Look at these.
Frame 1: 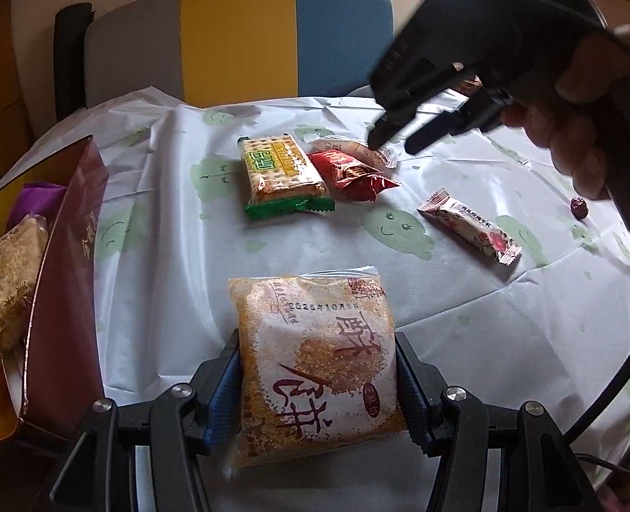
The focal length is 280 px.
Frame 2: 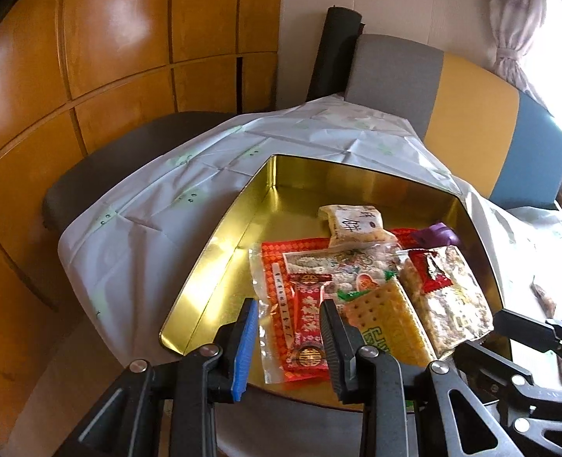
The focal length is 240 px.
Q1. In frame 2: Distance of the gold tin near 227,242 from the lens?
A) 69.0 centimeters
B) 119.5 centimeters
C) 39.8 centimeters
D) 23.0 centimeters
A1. D)

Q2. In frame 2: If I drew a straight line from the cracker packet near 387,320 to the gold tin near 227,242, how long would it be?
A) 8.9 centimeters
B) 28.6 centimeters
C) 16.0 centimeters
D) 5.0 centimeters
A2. C)

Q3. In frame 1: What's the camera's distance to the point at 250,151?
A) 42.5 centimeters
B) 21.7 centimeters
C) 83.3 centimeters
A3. B)

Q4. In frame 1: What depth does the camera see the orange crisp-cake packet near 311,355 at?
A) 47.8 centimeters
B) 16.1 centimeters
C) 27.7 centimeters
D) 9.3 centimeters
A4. D)

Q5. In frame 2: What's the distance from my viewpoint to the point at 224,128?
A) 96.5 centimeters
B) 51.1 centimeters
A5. B)

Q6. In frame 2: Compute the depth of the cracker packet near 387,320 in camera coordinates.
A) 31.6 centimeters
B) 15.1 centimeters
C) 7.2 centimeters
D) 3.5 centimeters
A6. B)

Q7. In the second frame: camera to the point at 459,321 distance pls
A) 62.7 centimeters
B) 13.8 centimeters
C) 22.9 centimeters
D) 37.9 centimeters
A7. B)

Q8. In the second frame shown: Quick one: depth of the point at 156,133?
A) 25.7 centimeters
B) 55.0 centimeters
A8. B)

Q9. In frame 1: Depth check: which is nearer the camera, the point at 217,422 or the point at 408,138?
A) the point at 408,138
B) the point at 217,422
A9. B)

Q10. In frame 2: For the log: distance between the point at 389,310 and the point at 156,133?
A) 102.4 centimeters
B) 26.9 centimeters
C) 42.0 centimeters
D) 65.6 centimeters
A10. D)

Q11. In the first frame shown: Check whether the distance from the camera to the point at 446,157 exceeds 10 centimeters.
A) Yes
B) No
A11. A)

